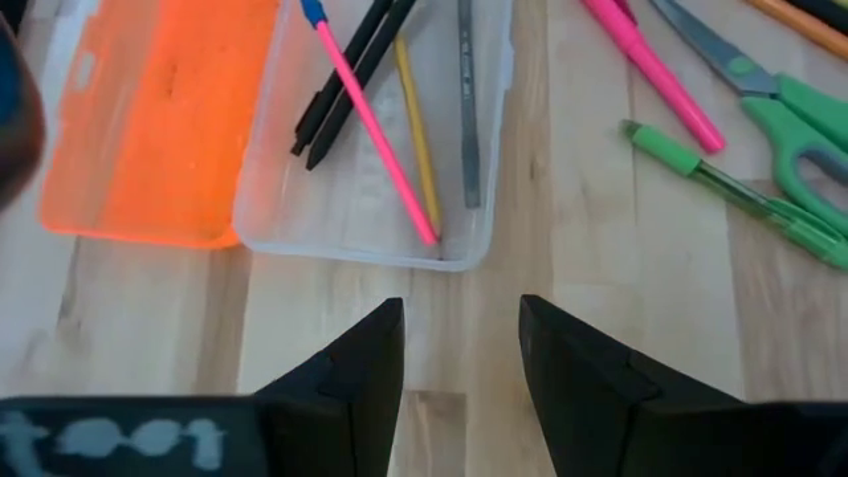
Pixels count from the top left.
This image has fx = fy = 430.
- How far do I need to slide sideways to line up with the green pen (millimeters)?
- 170 mm to the right
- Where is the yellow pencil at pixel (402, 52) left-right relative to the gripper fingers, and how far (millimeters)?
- 26 mm to the left
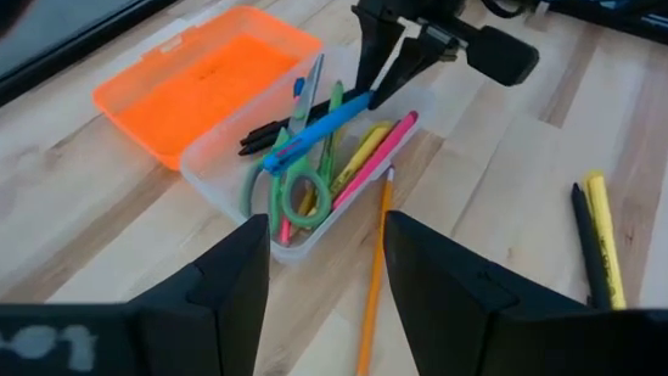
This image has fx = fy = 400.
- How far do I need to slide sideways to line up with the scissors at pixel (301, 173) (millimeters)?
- 6 mm to the left
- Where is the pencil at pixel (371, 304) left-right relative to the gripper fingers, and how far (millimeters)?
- 45 mm to the right
